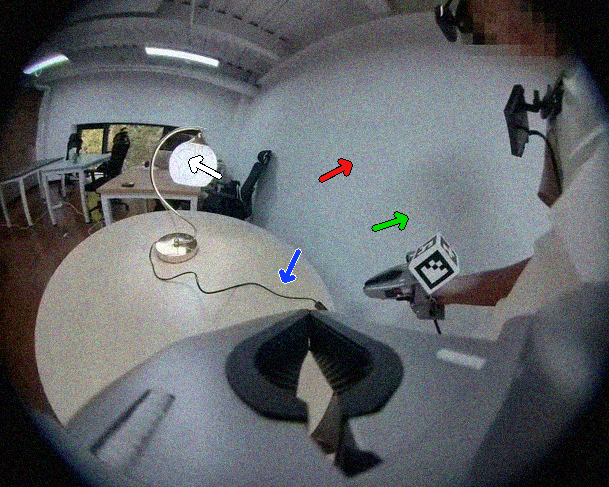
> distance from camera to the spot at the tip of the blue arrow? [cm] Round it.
51
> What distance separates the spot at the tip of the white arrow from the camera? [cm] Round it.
26
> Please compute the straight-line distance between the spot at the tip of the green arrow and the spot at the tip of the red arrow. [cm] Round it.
48
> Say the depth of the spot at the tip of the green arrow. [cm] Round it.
62
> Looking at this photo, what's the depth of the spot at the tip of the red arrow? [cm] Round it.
82
